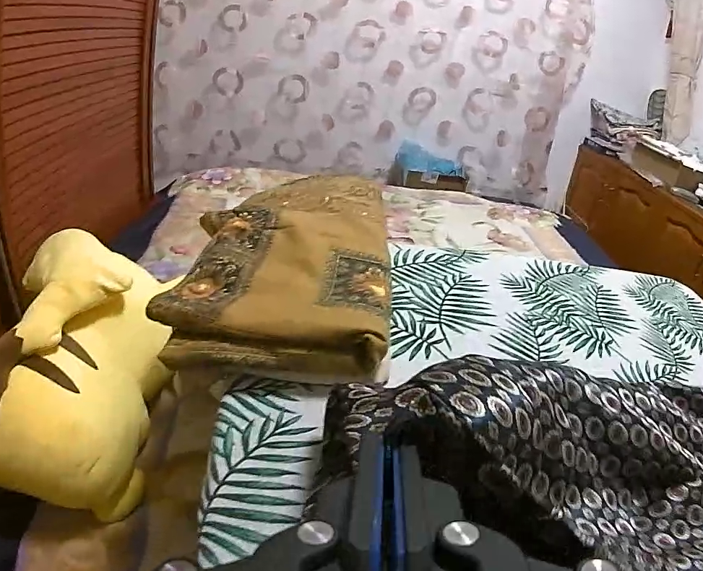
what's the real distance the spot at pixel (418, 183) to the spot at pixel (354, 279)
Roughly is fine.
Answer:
182 cm.
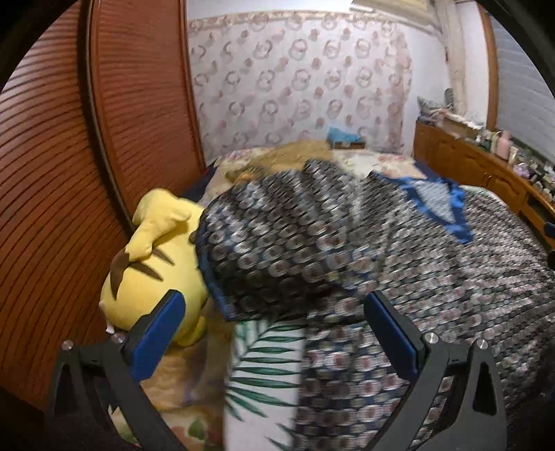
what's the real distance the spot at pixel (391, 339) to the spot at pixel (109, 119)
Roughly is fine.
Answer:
79 cm.
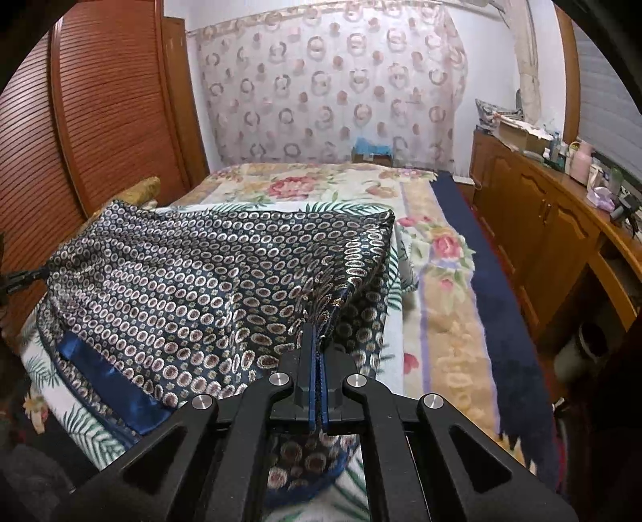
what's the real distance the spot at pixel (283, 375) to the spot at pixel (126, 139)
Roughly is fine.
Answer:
136 cm.
